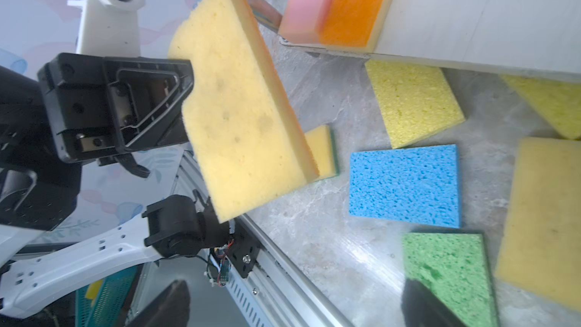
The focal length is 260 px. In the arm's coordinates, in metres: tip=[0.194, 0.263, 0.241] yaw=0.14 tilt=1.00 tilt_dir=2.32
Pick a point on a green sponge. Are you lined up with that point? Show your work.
Green sponge: at (445, 261)
Going straight down, the gripper lands at: (447, 256)
Error right in the picture ~ -0.003 m
Error up in the picture ~ -0.004 m
Picture right, in the arm's axes = (cos(yaw), sin(yaw)) = (cos(0.14), sin(0.14)) = (0.990, 0.140)
Picture up, in the arm's axes = (-sin(yaw), cos(yaw)) = (-0.140, 0.990)
Move = error right * picture right + error up * picture up = -0.003 * (0.990, 0.140) + (-0.004) * (-0.140, 0.990) = (-0.002, -0.004) m
Target = tip + move = (0.194, 0.263) + (-0.002, -0.004) = (0.192, 0.259) m
Distance to move = sqrt((-0.002)**2 + (-0.004)**2) = 0.004 m
Lined up (within 0.02 m)? 0.004 < 0.02, so yes
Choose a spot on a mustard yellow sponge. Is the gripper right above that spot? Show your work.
Mustard yellow sponge: at (417, 102)
Going straight down, the gripper lands at: (447, 256)
Error right in the picture ~ -0.008 m
Error up in the picture ~ 0.154 m
Picture right, in the arm's axes = (cos(yaw), sin(yaw)) = (cos(0.14), sin(0.14)) = (0.990, 0.140)
Picture up, in the arm's axes = (-sin(yaw), cos(yaw)) = (-0.140, 0.990)
Move = error right * picture right + error up * picture up = -0.008 * (0.990, 0.140) + 0.154 * (-0.140, 0.990) = (-0.029, 0.151) m
Target = tip + move = (0.194, 0.263) + (-0.029, 0.151) = (0.165, 0.414) m
Distance to move = sqrt((-0.029)**2 + 0.151**2) = 0.154 m
Lined up (within 0.02 m)? 0.154 >= 0.02, so no
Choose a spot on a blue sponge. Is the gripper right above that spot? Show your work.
Blue sponge: at (404, 183)
Going straight down, the gripper lands at: (447, 256)
Error right in the picture ~ -0.034 m
Error up in the picture ~ 0.070 m
Picture right, in the arm's axes = (cos(yaw), sin(yaw)) = (cos(0.14), sin(0.14)) = (0.990, 0.140)
Picture up, in the arm's axes = (-sin(yaw), cos(yaw)) = (-0.140, 0.990)
Move = error right * picture right + error up * picture up = -0.034 * (0.990, 0.140) + 0.070 * (-0.140, 0.990) = (-0.043, 0.065) m
Target = tip + move = (0.194, 0.263) + (-0.043, 0.065) = (0.151, 0.328) m
Distance to move = sqrt((-0.043)**2 + 0.065**2) = 0.078 m
Lined up (within 0.02 m)? 0.078 >= 0.02, so no
